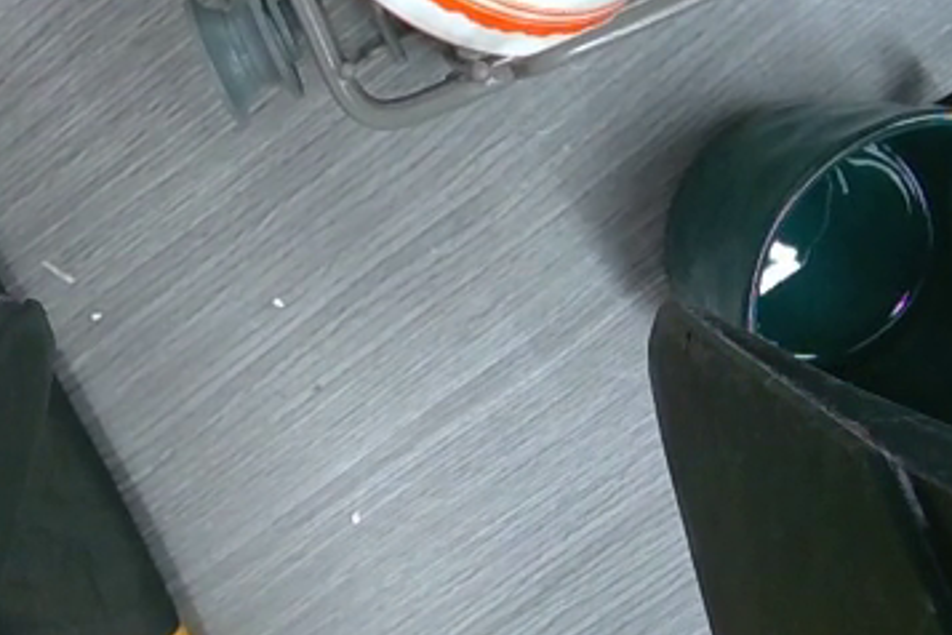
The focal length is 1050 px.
With the gripper at the image centre, which of its sides is less likely to bump the mug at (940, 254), left or right? Format: JSON Answer: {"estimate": "left"}
As a diptych made by cutting this image in two, which panel omits the mug, right or left? Format: JSON Answer: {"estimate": "left"}
Is the horizontal gap from the dish rack at (281, 17) to the left edge bigger than half the image width? Format: JSON Answer: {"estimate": "no"}
